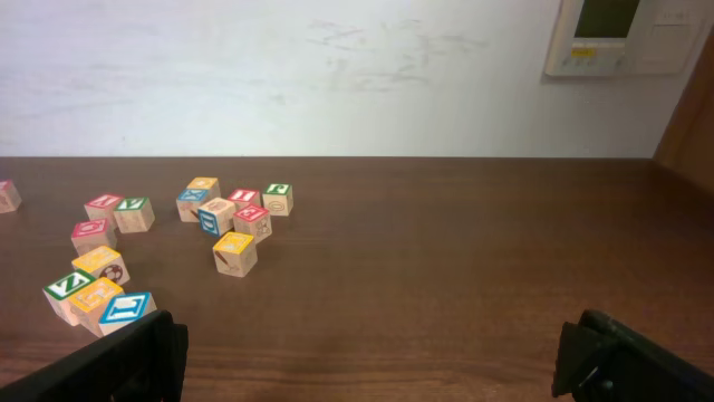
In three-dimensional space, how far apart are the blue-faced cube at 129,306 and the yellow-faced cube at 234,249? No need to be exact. 98mm
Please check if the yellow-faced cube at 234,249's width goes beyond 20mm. Yes
